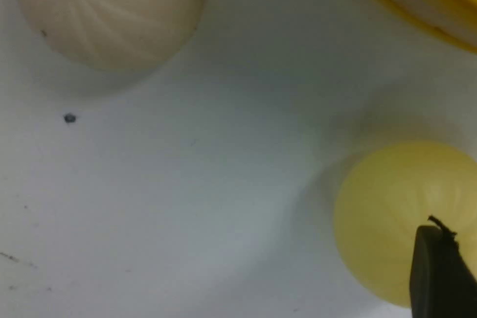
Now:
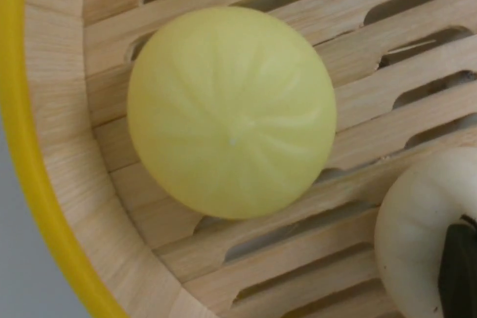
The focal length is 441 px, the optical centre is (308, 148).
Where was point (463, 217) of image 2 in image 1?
on the gripper
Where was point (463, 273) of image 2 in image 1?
on the gripper
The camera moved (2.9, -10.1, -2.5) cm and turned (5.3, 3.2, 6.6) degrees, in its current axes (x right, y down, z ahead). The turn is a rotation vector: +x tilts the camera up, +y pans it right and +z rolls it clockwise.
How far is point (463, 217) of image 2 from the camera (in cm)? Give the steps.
Same point in image 1: it moves with the camera, so can't triangulate
Depth by eye ≈ 11.3 cm
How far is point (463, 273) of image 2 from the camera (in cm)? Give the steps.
Same point in image 1: it moves with the camera, so can't triangulate
Depth by eye ≈ 9.7 cm
